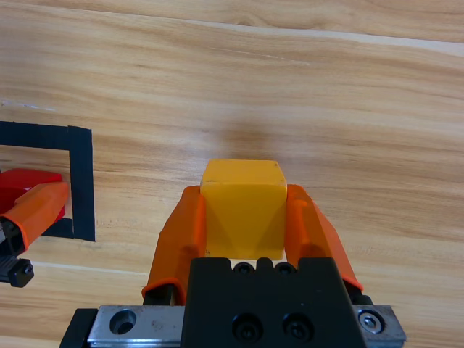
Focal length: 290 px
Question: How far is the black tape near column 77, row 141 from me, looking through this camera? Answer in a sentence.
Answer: I'd say 234 millimetres.

